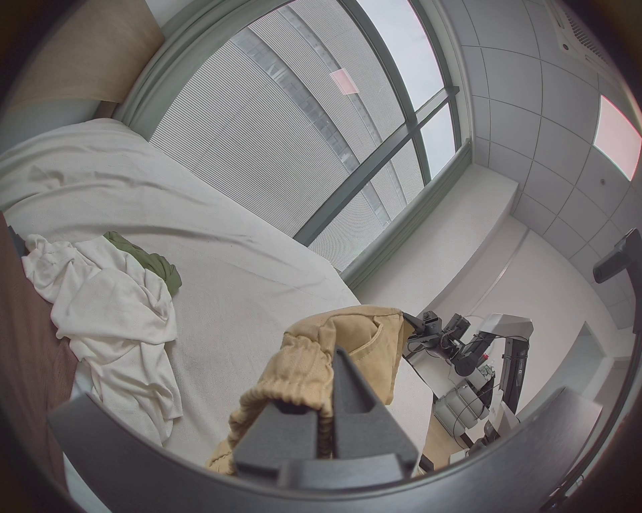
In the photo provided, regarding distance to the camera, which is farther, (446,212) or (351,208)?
(446,212)

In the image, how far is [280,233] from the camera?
1.162 m

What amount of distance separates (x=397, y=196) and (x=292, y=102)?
141.7 centimetres

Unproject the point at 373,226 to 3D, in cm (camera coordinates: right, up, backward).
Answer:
(60.0, 33.3, -187.4)

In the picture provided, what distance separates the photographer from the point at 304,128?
1.028 metres

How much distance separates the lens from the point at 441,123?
4.771 ft

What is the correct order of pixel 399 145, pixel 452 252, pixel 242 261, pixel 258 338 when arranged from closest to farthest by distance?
pixel 258 338, pixel 242 261, pixel 399 145, pixel 452 252

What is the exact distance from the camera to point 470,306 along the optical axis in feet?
6.281

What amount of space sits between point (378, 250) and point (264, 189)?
138.0 cm

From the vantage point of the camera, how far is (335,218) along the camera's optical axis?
1.549m

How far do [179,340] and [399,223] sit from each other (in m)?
2.048

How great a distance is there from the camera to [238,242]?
1.989 feet

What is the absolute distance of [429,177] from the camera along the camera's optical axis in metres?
1.912

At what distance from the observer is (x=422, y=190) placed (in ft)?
5.923

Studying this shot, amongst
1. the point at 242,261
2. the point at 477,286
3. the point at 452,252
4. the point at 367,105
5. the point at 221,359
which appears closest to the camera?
the point at 221,359

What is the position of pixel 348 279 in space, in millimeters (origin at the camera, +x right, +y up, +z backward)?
(324, -264, -1985)

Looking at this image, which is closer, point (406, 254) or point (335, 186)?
point (335, 186)

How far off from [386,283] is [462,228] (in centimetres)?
117.9

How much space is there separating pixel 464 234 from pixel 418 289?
885mm

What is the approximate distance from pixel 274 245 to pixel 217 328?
62.8cm

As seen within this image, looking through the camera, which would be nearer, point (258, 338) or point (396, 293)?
point (258, 338)

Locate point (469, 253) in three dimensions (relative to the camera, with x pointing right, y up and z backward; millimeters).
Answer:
(1724, 34, -1608)

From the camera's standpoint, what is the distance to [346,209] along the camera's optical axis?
155.0cm
